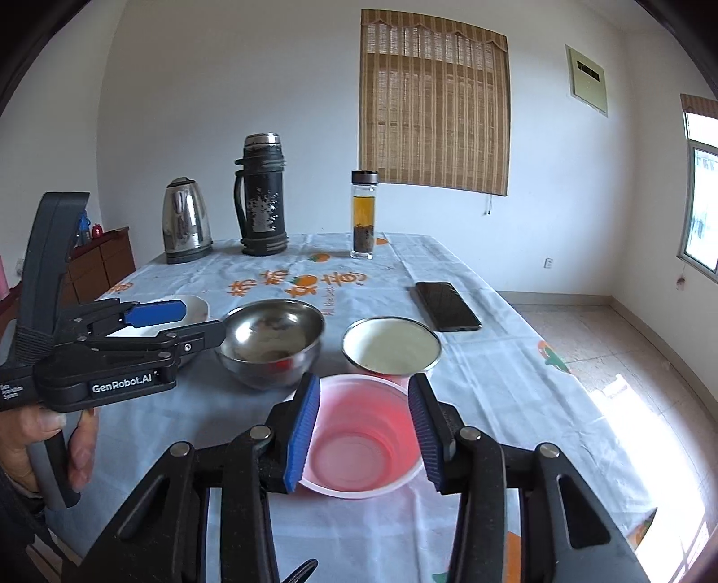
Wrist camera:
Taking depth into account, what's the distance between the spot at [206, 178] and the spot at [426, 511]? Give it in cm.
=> 228.4 cm
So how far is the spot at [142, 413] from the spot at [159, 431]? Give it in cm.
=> 4.3 cm
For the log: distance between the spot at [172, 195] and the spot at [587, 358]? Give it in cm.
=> 250.2 cm
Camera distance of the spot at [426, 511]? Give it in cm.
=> 16.6 cm
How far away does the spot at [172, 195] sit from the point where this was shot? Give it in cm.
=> 59.0 cm
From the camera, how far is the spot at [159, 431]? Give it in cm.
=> 20.7 cm
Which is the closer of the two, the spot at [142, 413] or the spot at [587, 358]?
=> The spot at [142, 413]
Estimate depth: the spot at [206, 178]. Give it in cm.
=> 169.5 cm
